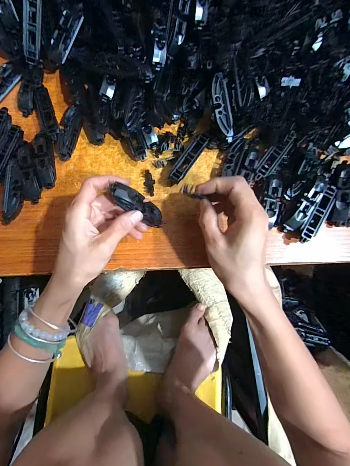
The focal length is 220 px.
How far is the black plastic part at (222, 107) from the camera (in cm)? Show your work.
Edges: (215, 74), (228, 142)
Physical span ≈ 8.5 cm
Span in the image = sqrt((228 - 215)^2 + (142 - 74)^2) = 69 px
Depth = focal length * physical span / span in the image = 220 * 8.5 / 69 = 27.1 cm
